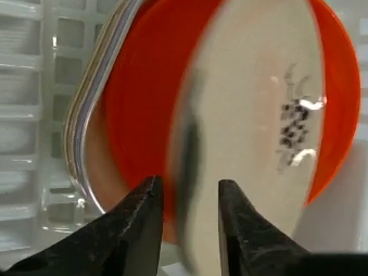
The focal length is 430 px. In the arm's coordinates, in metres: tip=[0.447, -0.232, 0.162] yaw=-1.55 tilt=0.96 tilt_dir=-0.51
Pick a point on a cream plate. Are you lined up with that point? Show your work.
Cream plate: pixel (267, 148)
Where the gripper would land, going straight down: (111, 163)
Offset right in the image ≈ 0.087 m
Offset up in the image ≈ 0.003 m
Image right, in the arm's axes = (cos(yaw), sin(yaw)) = (cos(-1.55), sin(-1.55)) = (0.021, -1.000)
Image up, in the arm's axes = (-sin(yaw), cos(yaw)) = (1.000, 0.021)
Move = offset right × image right + offset up × image up = 0.087 × (0.021, -1.000) + 0.003 × (1.000, 0.021) = (0.005, -0.087) m
Goal = tip + move = (0.447, -0.232) + (0.005, -0.087) = (0.452, -0.319) m
Length of the move = √(0.005² + (-0.087)²) = 0.087 m
Lined up (within 0.02 m)? 0.087 ≥ 0.02, so no
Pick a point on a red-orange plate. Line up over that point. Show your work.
Red-orange plate: pixel (138, 93)
Where the gripper would land, going straight down: (111, 163)
Offset right in the image ≈ 0.011 m
Offset up in the image ≈ 0.034 m
Image right, in the arm's axes = (cos(yaw), sin(yaw)) = (cos(-1.55), sin(-1.55)) = (0.021, -1.000)
Image up, in the arm's axes = (-sin(yaw), cos(yaw)) = (1.000, 0.021)
Move = offset right × image right + offset up × image up = 0.011 × (0.021, -1.000) + 0.034 × (1.000, 0.021) = (0.034, -0.010) m
Goal = tip + move = (0.447, -0.232) + (0.034, -0.010) = (0.481, -0.242) m
Length of the move = √(0.034² + (-0.010)²) = 0.035 m
Lined up before the move (within 0.02 m)? 0.035 ≥ 0.02, so no
